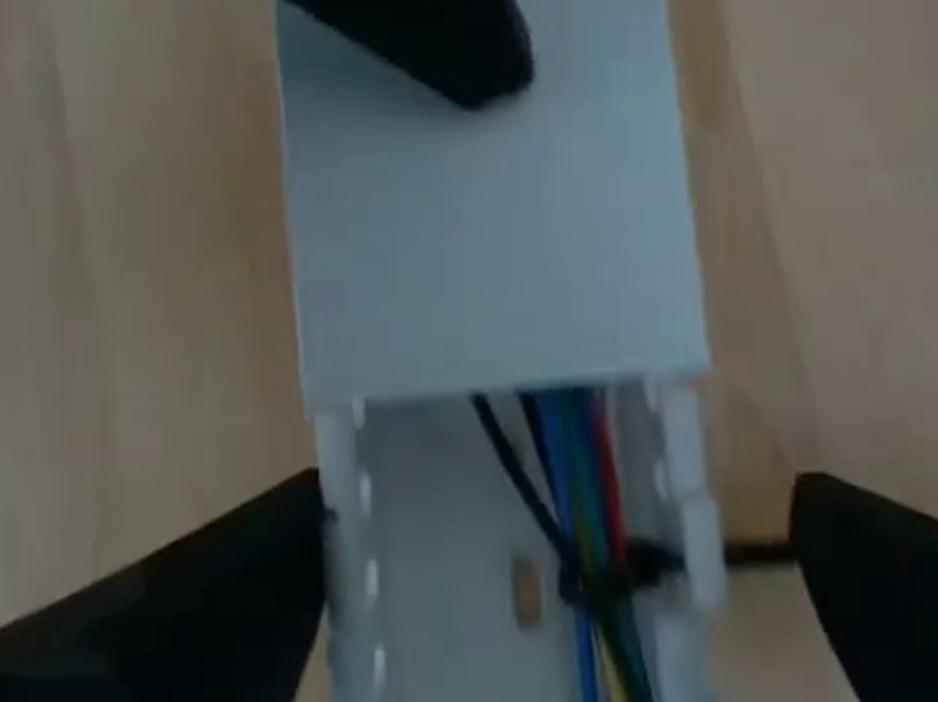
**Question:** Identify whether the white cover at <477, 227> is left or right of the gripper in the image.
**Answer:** Left.

